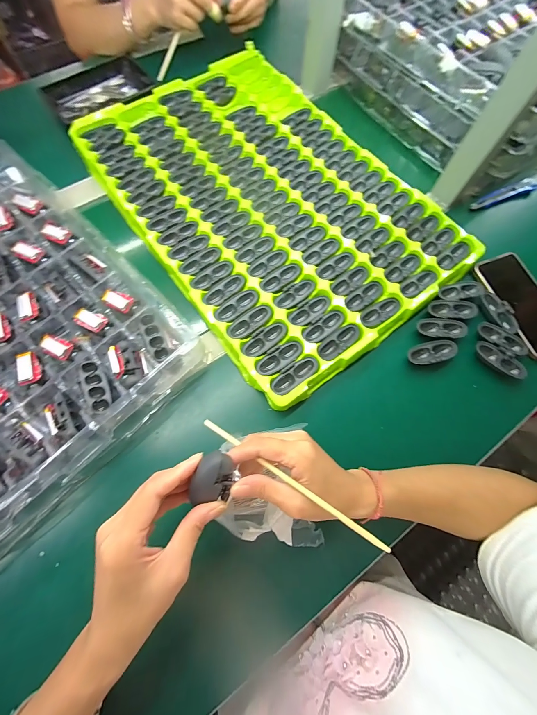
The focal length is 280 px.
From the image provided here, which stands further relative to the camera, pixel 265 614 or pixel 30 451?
pixel 265 614

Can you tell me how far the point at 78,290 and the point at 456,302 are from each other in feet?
1.636

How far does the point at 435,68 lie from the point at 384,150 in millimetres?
148

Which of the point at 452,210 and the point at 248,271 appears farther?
the point at 452,210

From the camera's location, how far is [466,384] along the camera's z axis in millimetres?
382

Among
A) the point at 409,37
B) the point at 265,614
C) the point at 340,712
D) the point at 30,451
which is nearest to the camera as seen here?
the point at 340,712

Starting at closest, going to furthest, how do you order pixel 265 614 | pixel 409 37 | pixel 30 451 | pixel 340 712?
pixel 340 712, pixel 30 451, pixel 265 614, pixel 409 37

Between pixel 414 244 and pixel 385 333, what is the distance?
0.482 ft

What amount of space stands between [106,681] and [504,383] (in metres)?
0.504

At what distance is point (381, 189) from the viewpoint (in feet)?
1.509

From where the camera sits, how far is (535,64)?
0.305 meters

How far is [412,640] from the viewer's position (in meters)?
0.214

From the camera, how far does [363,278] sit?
1.335 ft

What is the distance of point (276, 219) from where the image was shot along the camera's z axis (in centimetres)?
44.5

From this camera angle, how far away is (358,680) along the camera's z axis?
0.214 metres

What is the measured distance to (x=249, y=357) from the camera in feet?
1.158

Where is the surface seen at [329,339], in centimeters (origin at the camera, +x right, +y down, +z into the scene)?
(8.2, -2.4, 37.5)

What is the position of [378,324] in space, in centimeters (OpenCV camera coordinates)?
(14.7, -4.4, 37.5)

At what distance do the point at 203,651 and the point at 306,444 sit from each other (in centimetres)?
31.6

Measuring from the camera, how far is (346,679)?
219mm

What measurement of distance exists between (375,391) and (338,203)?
306 mm

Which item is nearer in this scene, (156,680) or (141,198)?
(156,680)

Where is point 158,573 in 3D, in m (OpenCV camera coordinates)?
(-0.082, 0.160, 0.207)
